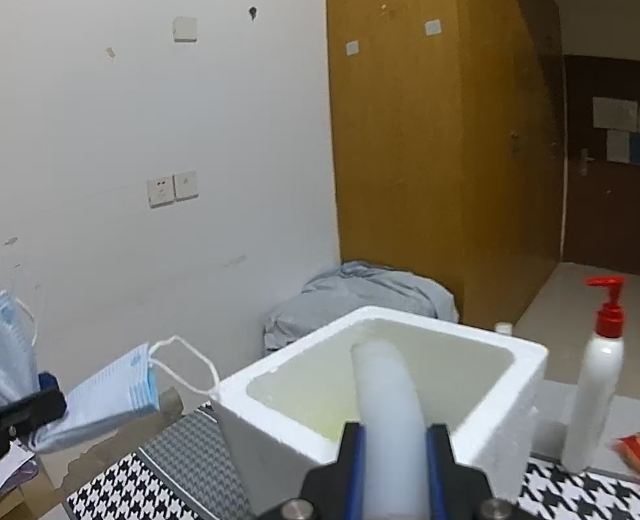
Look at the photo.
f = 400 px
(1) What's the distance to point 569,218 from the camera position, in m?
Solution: 3.199 m
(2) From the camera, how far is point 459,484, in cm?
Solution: 7.7 cm
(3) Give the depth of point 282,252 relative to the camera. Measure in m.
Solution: 1.541 m
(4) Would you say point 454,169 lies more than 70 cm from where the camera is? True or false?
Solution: true
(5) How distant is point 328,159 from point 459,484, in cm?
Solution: 167.4 cm
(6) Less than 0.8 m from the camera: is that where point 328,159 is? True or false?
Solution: false
